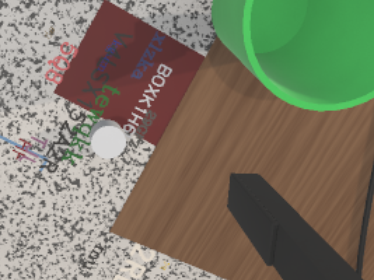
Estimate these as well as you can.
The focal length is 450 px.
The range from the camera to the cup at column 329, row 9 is 10.1 inches.
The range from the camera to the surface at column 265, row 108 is 11.4 inches.
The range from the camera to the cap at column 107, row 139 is 10.1 inches.
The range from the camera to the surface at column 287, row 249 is 4.8 inches.
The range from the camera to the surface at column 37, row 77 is 9.6 inches.
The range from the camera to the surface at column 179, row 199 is 11.6 inches.
